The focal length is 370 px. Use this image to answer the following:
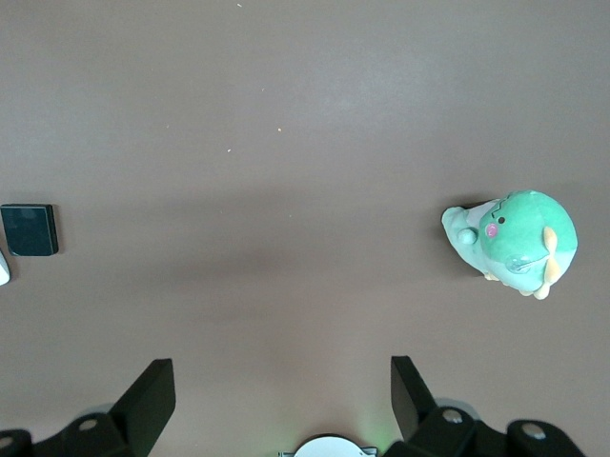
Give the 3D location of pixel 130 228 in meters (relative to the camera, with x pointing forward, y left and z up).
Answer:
(0.597, 0.288, 0.002)

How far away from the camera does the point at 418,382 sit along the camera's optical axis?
12.4cm

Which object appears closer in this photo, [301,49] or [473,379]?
[301,49]

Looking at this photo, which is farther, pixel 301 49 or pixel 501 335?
pixel 501 335

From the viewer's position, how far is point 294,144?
0.560 m

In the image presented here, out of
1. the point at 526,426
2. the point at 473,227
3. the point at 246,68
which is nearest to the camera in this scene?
the point at 526,426

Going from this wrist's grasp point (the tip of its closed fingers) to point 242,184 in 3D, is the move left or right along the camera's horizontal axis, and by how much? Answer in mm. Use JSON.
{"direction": "left", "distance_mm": 90}

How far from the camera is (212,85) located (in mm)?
541

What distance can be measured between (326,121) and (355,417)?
1.741ft

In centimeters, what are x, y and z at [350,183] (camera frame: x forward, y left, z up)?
(57.3, -6.6, 7.3)

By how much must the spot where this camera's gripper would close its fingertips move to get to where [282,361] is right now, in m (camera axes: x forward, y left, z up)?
(0.489, 0.033, -0.173)

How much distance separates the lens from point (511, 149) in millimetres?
556

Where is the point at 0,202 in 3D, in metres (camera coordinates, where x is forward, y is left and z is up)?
(0.589, 0.495, 0.045)

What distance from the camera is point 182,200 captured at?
584 mm

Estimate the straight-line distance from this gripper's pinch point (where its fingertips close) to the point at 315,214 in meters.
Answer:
0.432

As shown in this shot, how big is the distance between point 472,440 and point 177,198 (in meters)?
0.557

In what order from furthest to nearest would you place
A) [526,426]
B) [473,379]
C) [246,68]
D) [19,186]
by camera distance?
[473,379], [19,186], [246,68], [526,426]

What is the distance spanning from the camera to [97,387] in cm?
67.4

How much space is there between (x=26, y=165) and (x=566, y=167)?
2.752 feet

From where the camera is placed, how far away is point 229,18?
0.518 m

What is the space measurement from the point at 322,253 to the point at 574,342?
1.532 feet

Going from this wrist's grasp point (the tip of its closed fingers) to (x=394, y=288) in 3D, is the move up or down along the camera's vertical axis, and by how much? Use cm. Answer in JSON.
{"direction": "down", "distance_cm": 3.7}

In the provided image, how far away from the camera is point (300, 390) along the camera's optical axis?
2.192 ft

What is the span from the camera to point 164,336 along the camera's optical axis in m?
0.644

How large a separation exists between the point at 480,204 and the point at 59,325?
741 mm

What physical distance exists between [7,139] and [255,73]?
1.309ft
